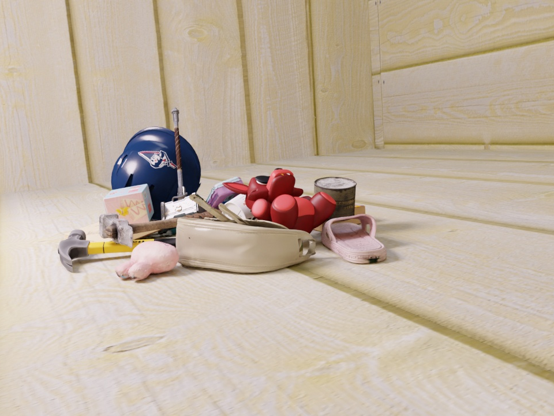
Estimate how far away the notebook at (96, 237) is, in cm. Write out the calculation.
Endpoints: (63, 230), (157, 230)
Actual size ~ 22.8 cm
Apparent size = 157 - 63 = 94 px
Focal length ~ 530 px
Depth = focal length * actual size / apparent size = 530 * 22.8 / 94 = 128.6 cm
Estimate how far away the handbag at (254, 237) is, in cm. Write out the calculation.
Endpoints: (178, 218), (304, 261)
Actual size ~ 24.3 cm
Apparent size = sqrt((304 - 178)**2 + (261 - 218)**2) = 133 px
Depth = focal length * actual size / apparent size = 530 * 24.3 / 133 = 96.8 cm
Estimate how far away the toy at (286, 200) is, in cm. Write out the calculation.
Endpoints: (224, 182), (332, 214)
Actual size ~ 22.9 cm
Apparent size = sqrt((332 - 224)**2 + (214 - 182)**2) = 113 px
Depth = focal length * actual size / apparent size = 530 * 22.9 / 113 = 107.4 cm
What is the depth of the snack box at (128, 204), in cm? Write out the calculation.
Endpoints: (104, 203), (152, 203)
Actual size ~ 11.5 cm
Apparent size = 152 - 104 = 48 px
Depth = focal length * actual size / apparent size = 530 * 11.5 / 48 = 127.0 cm
